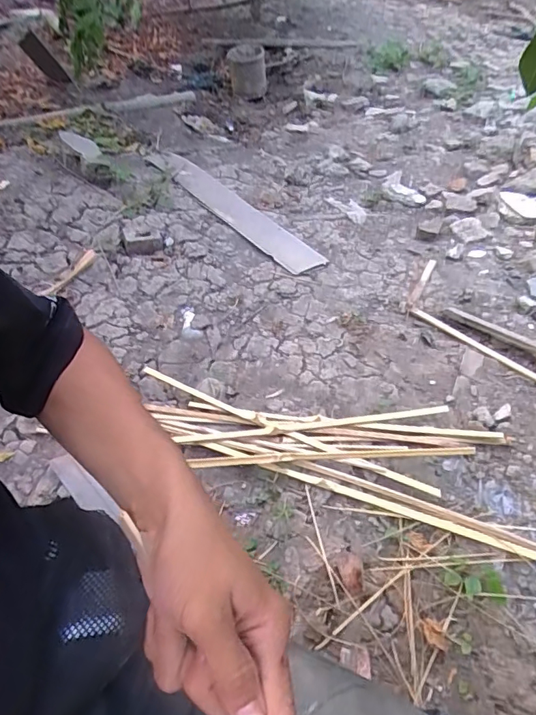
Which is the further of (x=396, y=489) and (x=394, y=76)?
(x=394, y=76)

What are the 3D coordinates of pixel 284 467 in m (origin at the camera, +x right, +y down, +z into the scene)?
(0.030, 0.199, 0.875)

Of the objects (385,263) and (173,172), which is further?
(173,172)

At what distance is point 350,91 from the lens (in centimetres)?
210.5

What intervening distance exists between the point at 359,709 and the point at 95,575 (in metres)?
0.269

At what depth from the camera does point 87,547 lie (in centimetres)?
43.1

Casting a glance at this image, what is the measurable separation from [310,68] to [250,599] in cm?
241.6

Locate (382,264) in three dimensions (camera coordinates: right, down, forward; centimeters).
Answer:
(31.0, -25.1, 130.7)

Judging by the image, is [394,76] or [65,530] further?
[394,76]

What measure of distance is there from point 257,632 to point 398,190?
4.769ft

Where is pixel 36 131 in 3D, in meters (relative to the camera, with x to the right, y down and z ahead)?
(-0.846, -0.827, 1.767)

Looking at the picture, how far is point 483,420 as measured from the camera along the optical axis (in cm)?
97.6

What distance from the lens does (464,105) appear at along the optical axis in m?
1.805

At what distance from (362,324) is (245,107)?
54.91 inches

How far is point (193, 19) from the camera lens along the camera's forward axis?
7.848 ft

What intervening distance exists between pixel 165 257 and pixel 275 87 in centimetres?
132.5

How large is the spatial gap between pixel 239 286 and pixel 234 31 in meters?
1.751

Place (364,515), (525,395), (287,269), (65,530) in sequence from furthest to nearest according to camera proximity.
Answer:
(287,269)
(525,395)
(364,515)
(65,530)

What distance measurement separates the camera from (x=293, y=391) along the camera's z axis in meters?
1.024

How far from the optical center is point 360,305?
121.0 centimetres

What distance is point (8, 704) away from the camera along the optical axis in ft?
1.058

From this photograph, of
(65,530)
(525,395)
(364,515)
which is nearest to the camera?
(65,530)

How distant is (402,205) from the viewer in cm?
146.6
